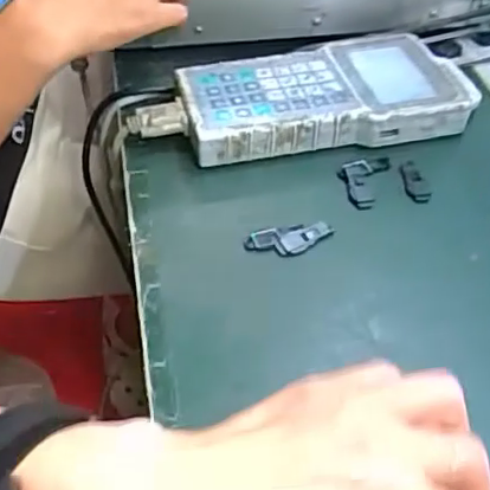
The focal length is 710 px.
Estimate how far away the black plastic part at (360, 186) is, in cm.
49.9
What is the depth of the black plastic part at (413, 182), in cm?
49.5
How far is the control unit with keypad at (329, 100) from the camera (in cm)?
55.0
